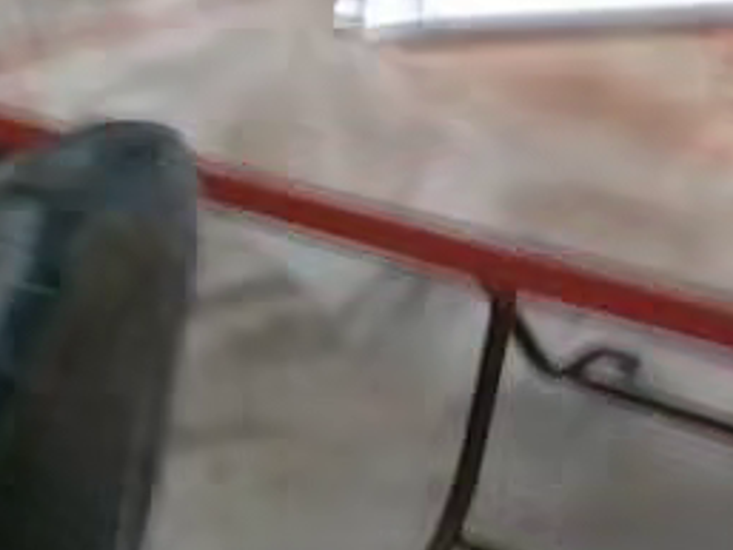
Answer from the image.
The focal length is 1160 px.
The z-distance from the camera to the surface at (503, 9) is 0.40 m.
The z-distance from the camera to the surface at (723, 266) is 0.27 m.
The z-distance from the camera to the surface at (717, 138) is 0.32 m.
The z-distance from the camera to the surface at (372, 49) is 0.40 m.
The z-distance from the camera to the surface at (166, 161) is 0.10 m.
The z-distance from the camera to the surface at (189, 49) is 0.43 m.
